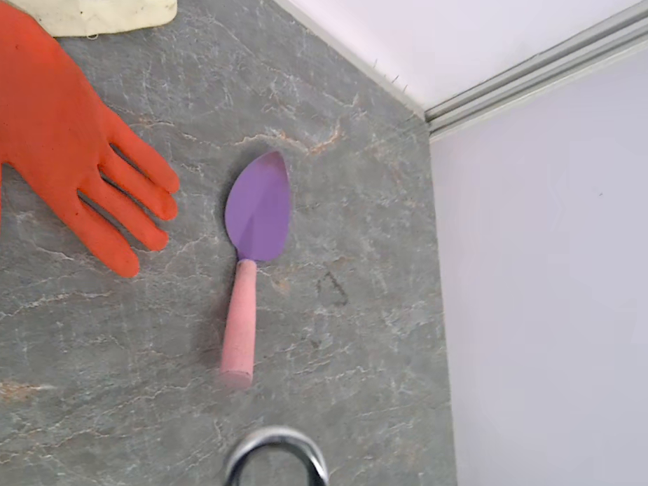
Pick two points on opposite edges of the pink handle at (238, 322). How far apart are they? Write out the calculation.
Physical size ~ 10.3 cm
Edge pixels: (235, 388), (241, 260)
Apparent size = sqrt((241 - 235)**2 + (388 - 260)**2) = 128 px
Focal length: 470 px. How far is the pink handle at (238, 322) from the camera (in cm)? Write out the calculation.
Depth = focal length * physical size / apparent size = 470 * 10.3 / 128 = 37.8 cm
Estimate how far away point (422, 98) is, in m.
0.742
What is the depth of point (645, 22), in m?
0.571
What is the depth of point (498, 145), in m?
0.694
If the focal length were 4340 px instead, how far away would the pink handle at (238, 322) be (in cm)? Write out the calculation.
Depth = focal length * physical size / apparent size = 4340 * 10.3 / 128 = 349.2 cm
